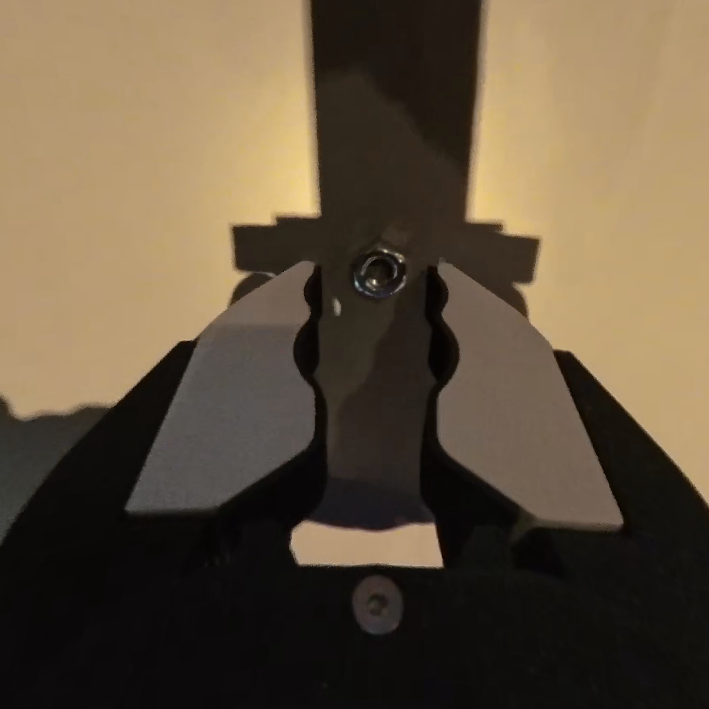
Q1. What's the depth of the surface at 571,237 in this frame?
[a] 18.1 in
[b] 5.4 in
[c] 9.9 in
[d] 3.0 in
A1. [b] 5.4 in

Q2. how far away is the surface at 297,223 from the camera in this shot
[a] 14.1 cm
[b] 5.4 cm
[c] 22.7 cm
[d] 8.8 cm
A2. [a] 14.1 cm

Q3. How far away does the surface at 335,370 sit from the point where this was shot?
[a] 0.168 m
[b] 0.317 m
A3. [a] 0.168 m

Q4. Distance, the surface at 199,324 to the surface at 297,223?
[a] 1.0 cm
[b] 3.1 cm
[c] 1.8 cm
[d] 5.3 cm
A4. [d] 5.3 cm

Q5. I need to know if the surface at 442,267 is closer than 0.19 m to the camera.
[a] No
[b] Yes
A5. [b] Yes

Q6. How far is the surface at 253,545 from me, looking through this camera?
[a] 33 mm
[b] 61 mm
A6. [b] 61 mm

